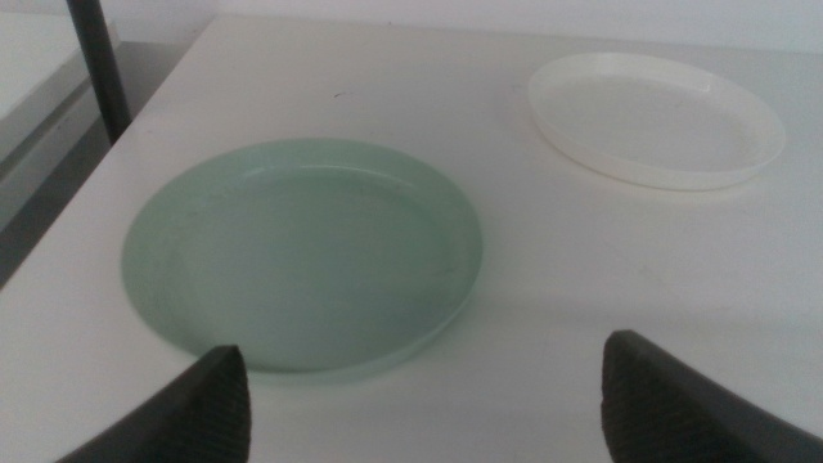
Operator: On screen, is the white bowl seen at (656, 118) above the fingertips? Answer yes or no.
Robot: yes
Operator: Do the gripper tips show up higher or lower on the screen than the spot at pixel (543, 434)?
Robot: higher
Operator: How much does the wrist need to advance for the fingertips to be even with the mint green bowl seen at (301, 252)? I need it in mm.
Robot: 197 millimeters
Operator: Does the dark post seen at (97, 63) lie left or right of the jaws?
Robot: left
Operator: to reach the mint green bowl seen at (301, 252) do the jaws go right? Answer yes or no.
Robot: no
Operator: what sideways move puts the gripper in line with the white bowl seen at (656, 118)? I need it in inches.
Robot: 7.6 inches to the right
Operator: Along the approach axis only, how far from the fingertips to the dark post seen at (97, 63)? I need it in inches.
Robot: 11.8 inches
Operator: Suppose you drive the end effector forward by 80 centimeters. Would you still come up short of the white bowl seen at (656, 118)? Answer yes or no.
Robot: no
